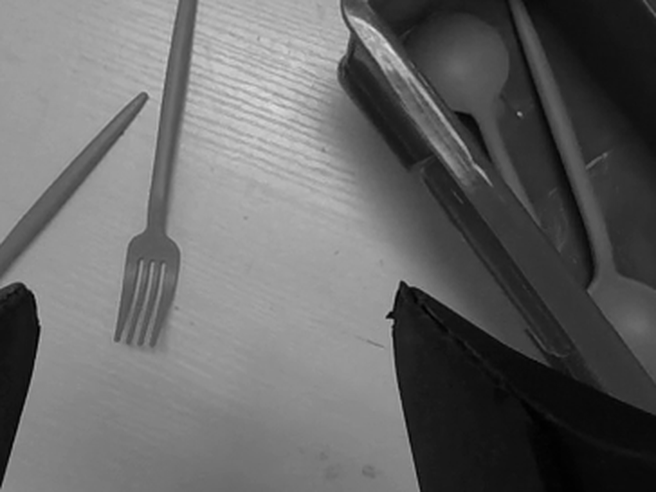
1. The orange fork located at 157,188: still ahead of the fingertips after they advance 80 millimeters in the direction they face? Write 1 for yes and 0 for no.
1
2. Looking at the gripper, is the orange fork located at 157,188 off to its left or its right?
Left.
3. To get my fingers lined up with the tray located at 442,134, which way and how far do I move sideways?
66 millimeters to the right.
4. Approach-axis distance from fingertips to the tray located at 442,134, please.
75 millimeters.
